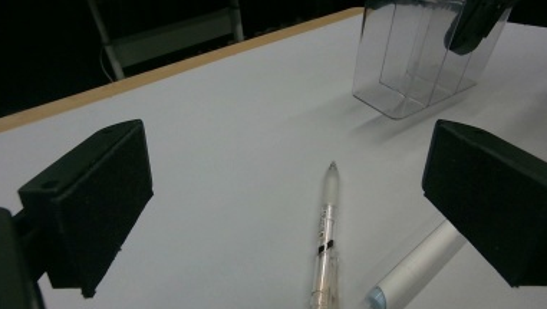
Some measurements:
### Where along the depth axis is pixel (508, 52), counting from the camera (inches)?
~17.3in

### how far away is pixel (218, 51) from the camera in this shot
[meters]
~0.587m

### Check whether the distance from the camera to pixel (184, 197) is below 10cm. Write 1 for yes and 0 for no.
0

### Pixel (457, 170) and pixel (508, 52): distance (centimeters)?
~47.5cm

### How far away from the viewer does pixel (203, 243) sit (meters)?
~0.225m

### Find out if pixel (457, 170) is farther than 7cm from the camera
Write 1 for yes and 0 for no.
1

